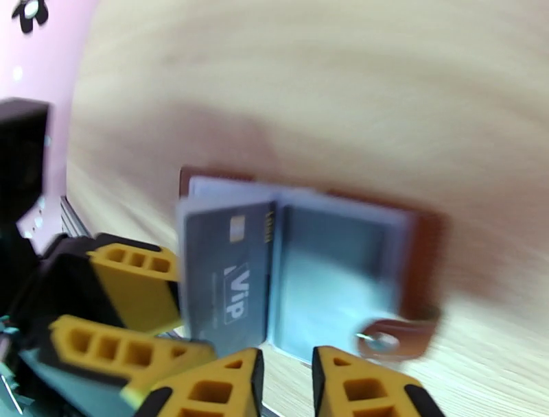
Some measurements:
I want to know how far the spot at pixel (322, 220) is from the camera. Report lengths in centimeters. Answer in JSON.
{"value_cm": 12.9}
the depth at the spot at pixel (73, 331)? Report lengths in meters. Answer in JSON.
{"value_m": 0.075}
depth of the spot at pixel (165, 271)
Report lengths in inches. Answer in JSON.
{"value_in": 5.2}
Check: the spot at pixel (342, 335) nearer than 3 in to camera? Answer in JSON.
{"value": false}
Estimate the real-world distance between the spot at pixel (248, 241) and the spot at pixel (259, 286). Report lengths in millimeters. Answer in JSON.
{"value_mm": 28}
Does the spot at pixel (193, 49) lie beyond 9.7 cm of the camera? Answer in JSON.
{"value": true}
